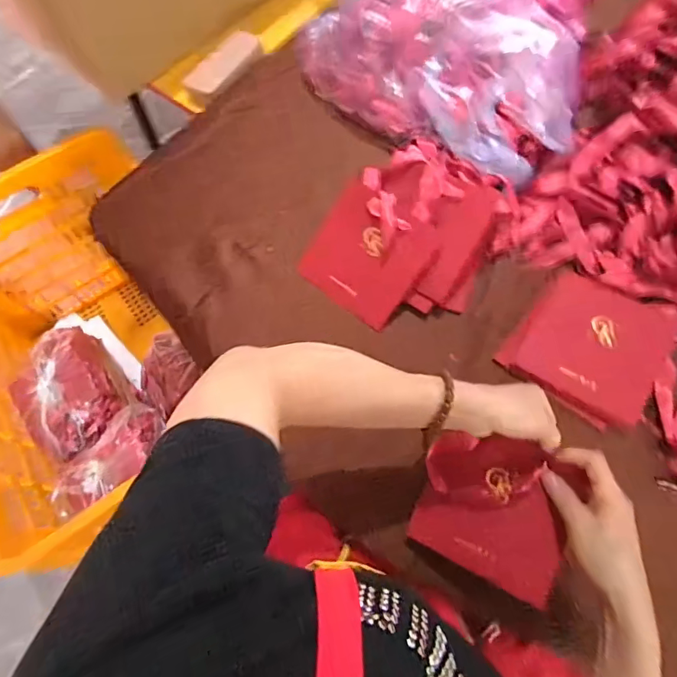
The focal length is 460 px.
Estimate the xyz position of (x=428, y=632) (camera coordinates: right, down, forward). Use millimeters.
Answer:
(52, 169, 266)

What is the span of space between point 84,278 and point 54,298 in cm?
8.4

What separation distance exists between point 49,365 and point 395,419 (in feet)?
2.603

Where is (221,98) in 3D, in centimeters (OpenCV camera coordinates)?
(-18.9, -38.6, 74.8)

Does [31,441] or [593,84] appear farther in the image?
[31,441]

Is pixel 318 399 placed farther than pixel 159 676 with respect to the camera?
Yes

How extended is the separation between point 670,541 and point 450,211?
1.406 ft

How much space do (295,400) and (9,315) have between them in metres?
1.023

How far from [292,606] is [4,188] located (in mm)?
1052

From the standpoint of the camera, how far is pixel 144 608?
208mm

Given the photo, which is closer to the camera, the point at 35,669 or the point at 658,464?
the point at 35,669

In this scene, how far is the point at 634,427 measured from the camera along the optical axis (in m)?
0.522

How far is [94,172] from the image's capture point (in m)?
1.025

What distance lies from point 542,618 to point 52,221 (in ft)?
3.775

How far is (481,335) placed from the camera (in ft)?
1.886

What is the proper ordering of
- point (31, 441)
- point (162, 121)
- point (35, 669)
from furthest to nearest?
point (162, 121)
point (31, 441)
point (35, 669)

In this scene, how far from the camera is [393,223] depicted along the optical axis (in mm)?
557

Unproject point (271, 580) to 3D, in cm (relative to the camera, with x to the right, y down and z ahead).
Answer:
(-3.5, 12.5, 24.1)

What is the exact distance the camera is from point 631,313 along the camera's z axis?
0.539 m

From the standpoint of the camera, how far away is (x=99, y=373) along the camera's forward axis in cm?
91.9

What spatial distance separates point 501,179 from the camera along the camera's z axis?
0.583 m

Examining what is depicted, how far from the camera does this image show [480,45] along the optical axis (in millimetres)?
608

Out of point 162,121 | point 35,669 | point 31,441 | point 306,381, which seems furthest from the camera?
point 162,121
